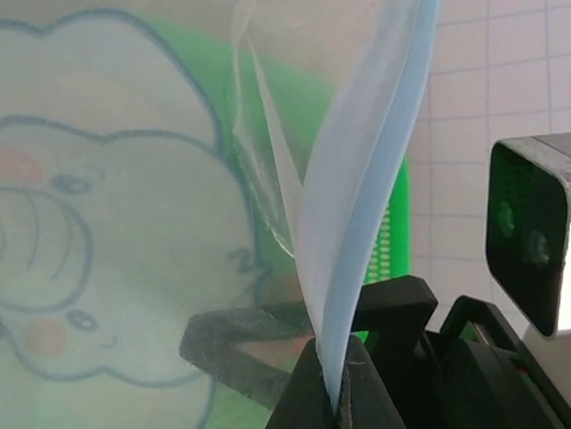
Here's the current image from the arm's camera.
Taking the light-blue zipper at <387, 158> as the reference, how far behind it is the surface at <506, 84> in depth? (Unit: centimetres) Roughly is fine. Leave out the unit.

61

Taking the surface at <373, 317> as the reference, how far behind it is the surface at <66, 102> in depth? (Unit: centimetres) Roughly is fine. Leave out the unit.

10

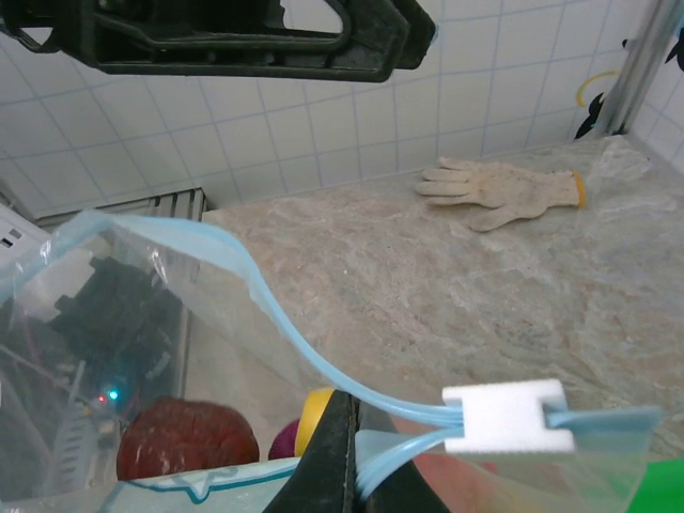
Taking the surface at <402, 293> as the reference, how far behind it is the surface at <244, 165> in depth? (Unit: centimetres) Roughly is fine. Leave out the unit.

16

